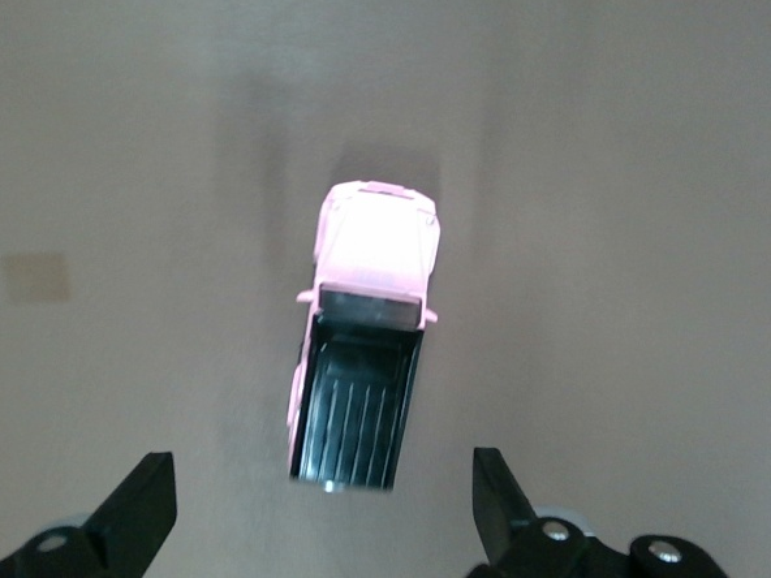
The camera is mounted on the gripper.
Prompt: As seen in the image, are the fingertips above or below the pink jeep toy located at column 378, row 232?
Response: below

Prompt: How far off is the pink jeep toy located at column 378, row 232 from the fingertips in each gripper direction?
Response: 1.8 centimetres to the right, then 7.4 centimetres up, then 3.3 centimetres forward

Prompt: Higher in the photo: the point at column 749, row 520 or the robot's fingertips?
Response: the robot's fingertips

